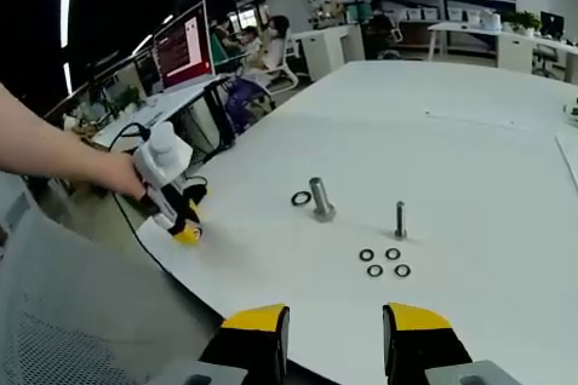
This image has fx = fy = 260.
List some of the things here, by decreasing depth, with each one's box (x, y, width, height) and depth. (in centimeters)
white office desk: [291, 24, 74, 57]; 329.6 cm
computer monitor: [154, 1, 60, 87]; 62.2 cm
silver metal bolt: [309, 177, 27, 46]; 37.1 cm
silver metal bolt: [394, 201, 13, 39]; 32.0 cm

